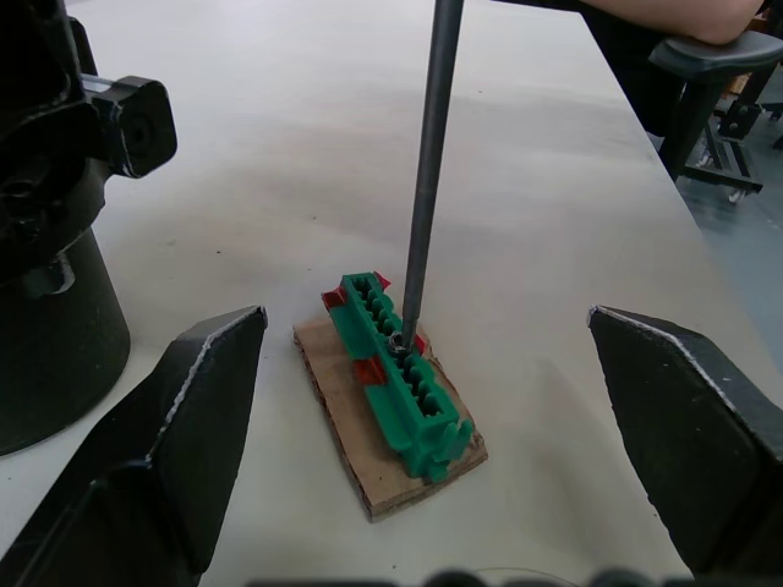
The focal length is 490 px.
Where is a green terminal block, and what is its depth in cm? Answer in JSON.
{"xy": [417, 416], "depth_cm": 8.8}
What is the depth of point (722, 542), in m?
0.062
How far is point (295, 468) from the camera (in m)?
0.094
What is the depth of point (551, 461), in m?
0.099
